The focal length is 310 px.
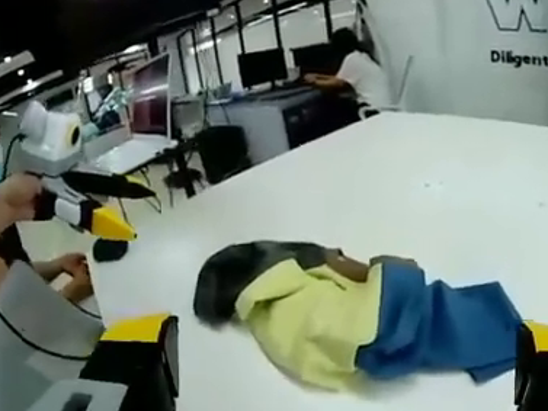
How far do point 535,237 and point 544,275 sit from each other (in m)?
0.086

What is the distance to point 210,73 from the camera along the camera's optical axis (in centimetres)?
586.1

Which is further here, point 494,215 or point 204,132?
point 204,132

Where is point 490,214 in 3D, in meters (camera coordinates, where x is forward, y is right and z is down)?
(0.403, 0.343, 0.020)

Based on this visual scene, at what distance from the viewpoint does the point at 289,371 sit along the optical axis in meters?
0.276

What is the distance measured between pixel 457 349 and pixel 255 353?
20.5cm

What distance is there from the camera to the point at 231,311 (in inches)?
13.96

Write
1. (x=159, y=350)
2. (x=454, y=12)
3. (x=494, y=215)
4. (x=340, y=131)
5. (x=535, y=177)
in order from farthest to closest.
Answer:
(x=454, y=12) > (x=340, y=131) > (x=535, y=177) > (x=494, y=215) > (x=159, y=350)

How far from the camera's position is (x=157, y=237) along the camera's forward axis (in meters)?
0.611

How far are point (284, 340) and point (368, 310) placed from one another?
0.300ft

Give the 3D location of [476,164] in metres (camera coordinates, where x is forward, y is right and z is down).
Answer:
(0.569, 0.443, -0.087)

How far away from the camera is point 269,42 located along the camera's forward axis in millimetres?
4325

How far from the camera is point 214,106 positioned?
292.6 cm

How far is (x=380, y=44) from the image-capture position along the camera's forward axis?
7.448 ft

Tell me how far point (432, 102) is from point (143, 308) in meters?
2.650

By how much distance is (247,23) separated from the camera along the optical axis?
452.1cm

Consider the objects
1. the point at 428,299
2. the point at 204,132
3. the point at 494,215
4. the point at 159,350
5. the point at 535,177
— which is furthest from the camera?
the point at 204,132

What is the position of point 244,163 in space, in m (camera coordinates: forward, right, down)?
(2.819, -0.274, -0.383)

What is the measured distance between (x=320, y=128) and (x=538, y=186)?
2097mm

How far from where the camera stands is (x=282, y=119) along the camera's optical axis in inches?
89.31

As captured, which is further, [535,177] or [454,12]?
[454,12]

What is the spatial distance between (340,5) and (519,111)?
252.0 centimetres

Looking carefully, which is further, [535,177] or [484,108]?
[484,108]
